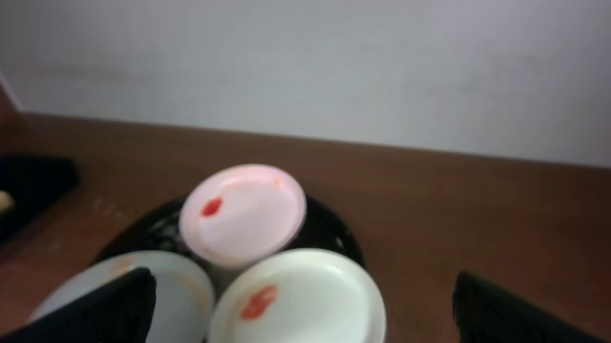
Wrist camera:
Prompt: Give the depth of the spot at pixel (388, 321) relative to the camera. [centimeters] Return JSON.
Response: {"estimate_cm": 36}

Prompt: The spot at pixel (88, 14) or the spot at pixel (112, 122): which one is farther away from the camera? Return JSON.
Response: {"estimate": "spot at pixel (112, 122)"}

Prompt: What's the depth to the spot at pixel (325, 203), in centimeters? Return JSON.
Response: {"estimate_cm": 52}

Prompt: I need to know: is the spot at pixel (320, 140) nearer the camera than the spot at pixel (305, 283) is? Return JSON.
Response: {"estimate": false}

Prompt: What's the z-distance of the spot at pixel (207, 172) from the camera, in centimeters? Return JSON.
Response: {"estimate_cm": 61}

